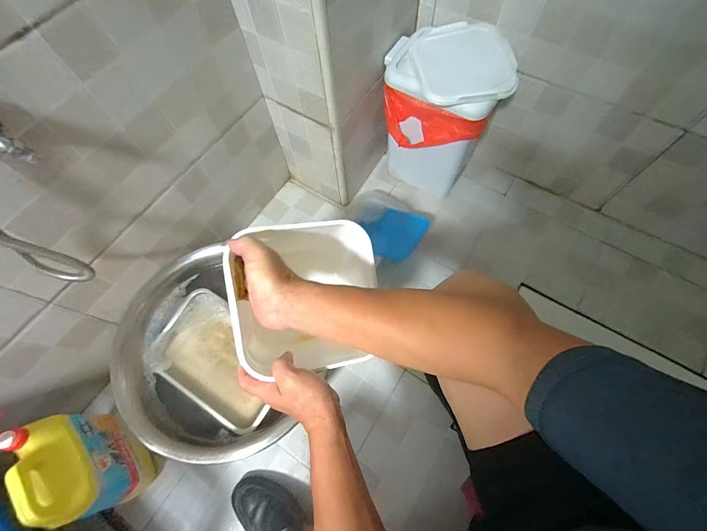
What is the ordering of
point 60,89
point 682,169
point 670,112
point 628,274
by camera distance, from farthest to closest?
point 628,274 > point 682,169 > point 670,112 > point 60,89

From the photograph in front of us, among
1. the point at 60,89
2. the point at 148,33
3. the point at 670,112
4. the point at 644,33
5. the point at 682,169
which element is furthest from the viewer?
the point at 682,169

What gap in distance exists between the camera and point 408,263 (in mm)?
840

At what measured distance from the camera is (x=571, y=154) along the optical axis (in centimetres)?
82.5

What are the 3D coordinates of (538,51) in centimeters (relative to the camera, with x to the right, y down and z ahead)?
(40.9, -46.8, 71.8)

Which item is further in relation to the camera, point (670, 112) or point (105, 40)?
point (670, 112)

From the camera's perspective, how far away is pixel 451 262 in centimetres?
90.4

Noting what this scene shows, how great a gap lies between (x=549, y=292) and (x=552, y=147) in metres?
0.382

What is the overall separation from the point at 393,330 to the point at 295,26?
0.549 metres

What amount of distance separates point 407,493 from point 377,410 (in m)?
0.180

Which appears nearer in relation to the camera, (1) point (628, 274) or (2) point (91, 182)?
(2) point (91, 182)

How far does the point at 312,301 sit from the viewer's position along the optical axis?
0.353 m

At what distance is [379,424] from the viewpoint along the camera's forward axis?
0.763 meters

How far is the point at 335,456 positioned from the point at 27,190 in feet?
1.863

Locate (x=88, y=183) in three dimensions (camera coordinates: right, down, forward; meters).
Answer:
(-0.441, -0.135, 0.549)

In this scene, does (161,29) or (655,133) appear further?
(655,133)

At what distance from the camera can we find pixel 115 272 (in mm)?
663

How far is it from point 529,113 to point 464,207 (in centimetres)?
27.8

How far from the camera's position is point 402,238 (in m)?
0.822

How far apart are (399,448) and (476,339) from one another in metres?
0.578

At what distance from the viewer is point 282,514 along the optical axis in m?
0.646

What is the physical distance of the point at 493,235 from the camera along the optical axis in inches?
36.82

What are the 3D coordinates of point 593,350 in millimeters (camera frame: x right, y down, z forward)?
(192, 68, 254)
